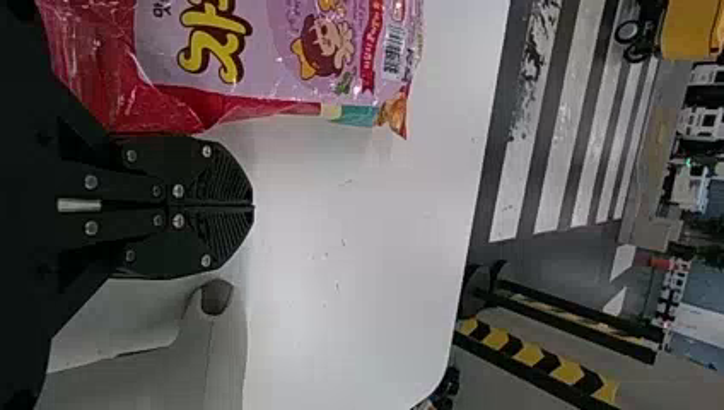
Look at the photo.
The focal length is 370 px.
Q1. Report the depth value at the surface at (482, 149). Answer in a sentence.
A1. In camera coordinates, the surface at (482, 149) has a depth of 0.441 m.

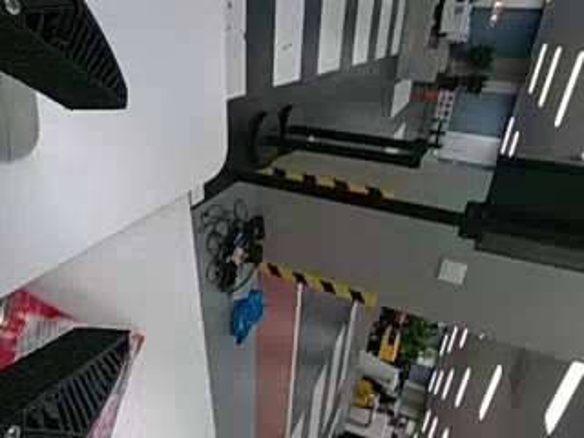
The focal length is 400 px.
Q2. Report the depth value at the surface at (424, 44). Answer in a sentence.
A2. In camera coordinates, the surface at (424, 44) has a depth of 6.881 m.

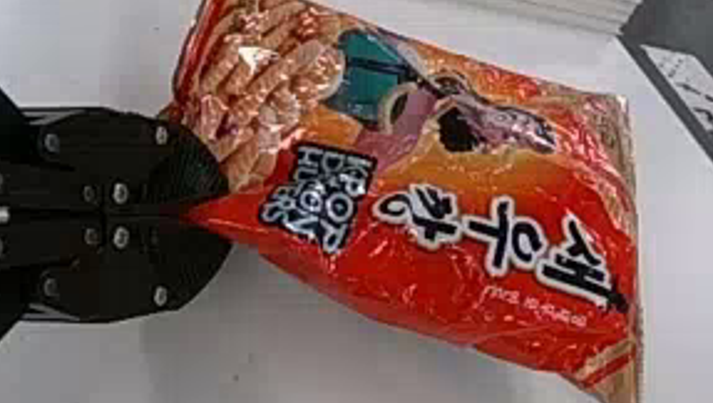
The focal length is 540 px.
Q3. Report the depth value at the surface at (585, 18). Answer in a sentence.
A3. In camera coordinates, the surface at (585, 18) has a depth of 0.491 m.

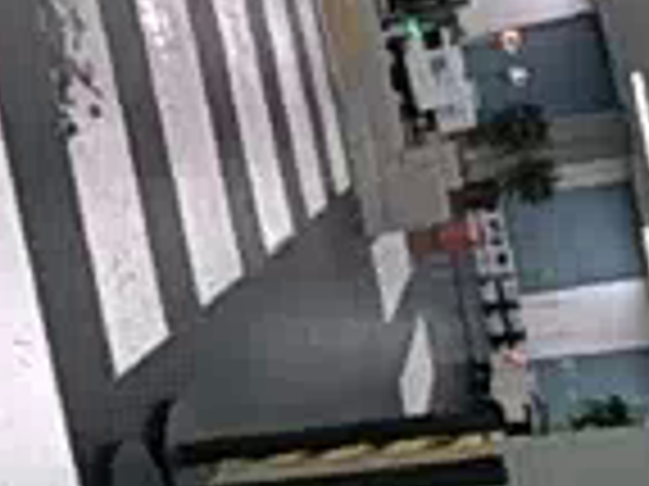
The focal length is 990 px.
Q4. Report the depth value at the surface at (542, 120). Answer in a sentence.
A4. In camera coordinates, the surface at (542, 120) has a depth of 13.904 m.

